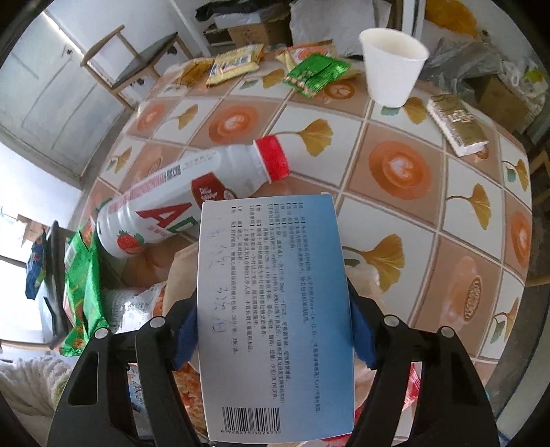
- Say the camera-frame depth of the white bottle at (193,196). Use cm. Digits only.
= 15
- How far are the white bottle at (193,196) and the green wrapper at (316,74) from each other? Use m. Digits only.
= 0.19
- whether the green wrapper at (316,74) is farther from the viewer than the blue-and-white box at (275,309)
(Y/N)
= Y
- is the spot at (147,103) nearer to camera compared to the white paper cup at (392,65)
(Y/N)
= N
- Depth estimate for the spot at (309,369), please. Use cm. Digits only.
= 7
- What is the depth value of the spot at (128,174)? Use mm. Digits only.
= 267
